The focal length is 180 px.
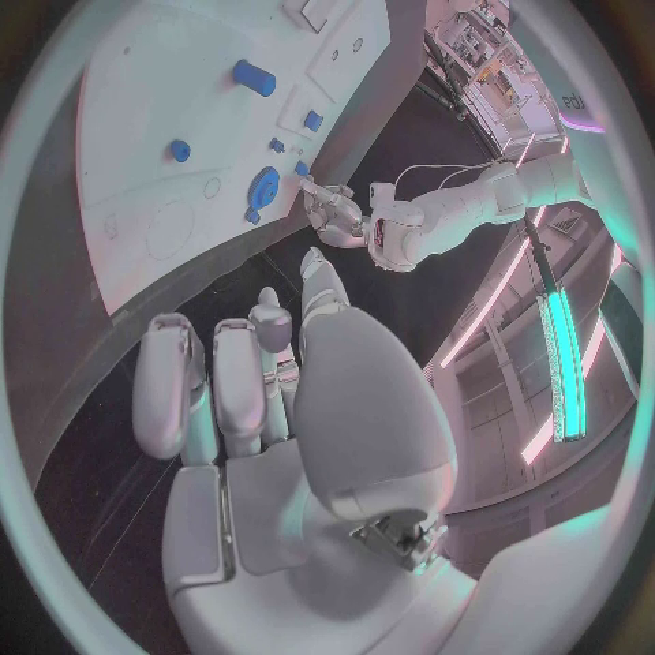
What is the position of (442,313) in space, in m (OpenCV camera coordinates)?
(0.806, -0.077, 1.061)

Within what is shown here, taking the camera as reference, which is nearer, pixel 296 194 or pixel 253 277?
pixel 296 194

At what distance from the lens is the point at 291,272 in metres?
0.925

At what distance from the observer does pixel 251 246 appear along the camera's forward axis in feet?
1.205

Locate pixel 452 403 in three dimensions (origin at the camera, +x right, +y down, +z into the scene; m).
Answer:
(1.660, 0.767, 1.904)

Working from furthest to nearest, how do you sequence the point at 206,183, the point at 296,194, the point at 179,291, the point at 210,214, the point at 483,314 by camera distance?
the point at 483,314 > the point at 296,194 > the point at 179,291 > the point at 210,214 > the point at 206,183

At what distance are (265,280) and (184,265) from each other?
618 mm

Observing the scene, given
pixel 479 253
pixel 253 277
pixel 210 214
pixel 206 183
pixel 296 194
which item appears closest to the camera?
pixel 206 183

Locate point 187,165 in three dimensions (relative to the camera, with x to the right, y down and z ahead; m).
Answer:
(-0.117, -0.113, 0.111)

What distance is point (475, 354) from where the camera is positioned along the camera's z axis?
6.713 feet

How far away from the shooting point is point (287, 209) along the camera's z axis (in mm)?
394

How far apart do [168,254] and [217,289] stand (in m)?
0.533

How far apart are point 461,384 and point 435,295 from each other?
195.6cm

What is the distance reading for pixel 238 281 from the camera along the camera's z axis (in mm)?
720

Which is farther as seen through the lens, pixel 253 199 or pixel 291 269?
pixel 291 269

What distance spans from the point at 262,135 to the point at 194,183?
0.099 m

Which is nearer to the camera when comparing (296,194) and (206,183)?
(206,183)

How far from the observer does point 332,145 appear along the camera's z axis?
34.1 centimetres

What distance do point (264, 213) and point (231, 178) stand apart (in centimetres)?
13.4

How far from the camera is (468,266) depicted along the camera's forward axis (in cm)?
96.1

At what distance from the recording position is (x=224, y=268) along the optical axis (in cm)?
32.2

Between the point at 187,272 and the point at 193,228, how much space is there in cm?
6.9

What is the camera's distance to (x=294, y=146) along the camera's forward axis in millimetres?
243
